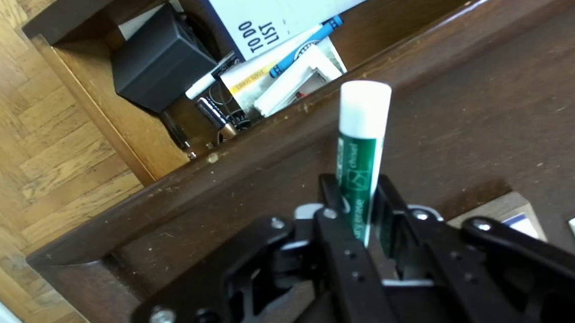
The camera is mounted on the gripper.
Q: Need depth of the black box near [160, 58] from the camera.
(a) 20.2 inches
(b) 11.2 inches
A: (b) 11.2 inches
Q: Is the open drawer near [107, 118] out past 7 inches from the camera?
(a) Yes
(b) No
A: (a) Yes
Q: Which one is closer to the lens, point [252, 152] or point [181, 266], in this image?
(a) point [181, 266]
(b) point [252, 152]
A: (b) point [252, 152]
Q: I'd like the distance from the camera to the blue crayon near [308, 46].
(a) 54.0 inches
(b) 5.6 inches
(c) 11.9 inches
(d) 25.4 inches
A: (c) 11.9 inches
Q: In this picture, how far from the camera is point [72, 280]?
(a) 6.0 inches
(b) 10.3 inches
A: (b) 10.3 inches
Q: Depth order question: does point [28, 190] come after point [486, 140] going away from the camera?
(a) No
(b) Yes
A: (b) Yes
